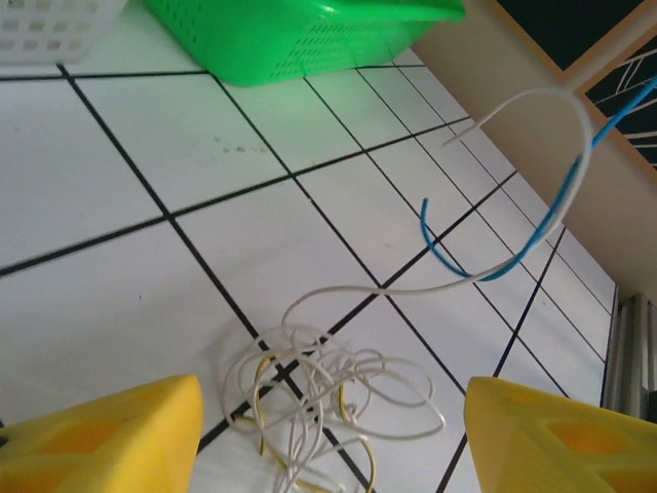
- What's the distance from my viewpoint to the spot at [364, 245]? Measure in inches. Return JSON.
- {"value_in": 11.4}
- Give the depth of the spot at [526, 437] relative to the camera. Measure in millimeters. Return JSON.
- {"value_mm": 68}
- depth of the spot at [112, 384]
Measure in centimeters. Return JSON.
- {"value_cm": 15.7}
